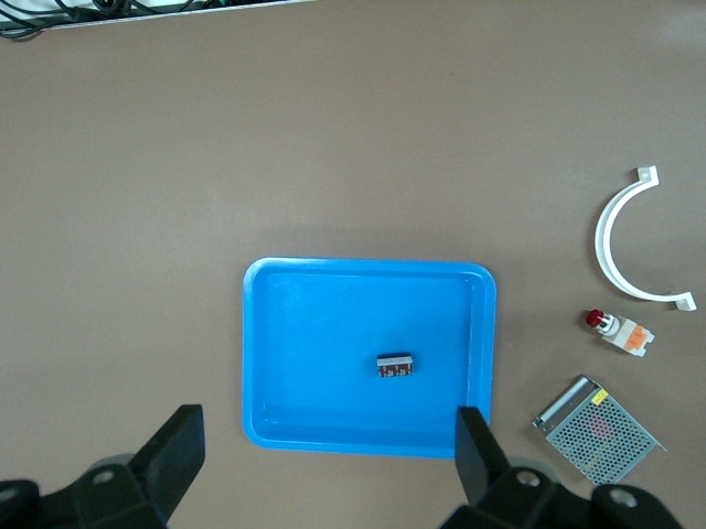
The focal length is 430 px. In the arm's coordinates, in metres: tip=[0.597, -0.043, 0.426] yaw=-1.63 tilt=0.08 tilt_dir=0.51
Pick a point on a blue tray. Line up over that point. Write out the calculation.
Blue tray: at (320, 316)
Where the gripper would land: (363, 307)
Gap right in the image ≈ -0.060 m
Gap up in the image ≈ -0.014 m
Image right, in the arm's axes = (cos(yaw), sin(yaw)) = (cos(-1.63), sin(-1.63)) = (-0.059, -0.998)
Image up, in the arm's axes = (-sin(yaw), cos(yaw)) = (0.998, -0.059)
Move = gap right × image right + gap up × image up = -0.060 × (-0.059, -0.998) + (-0.014) × (0.998, -0.059) = (-0.010, 0.061) m
New position = tip + move = (0.597, -0.043) + (-0.010, 0.061) = (0.587, 0.018) m
Length of the move = √((-0.010)² + 0.061²) = 0.062 m
Already lined up (within 0.02 m)? 0.062 ≥ 0.02, so no
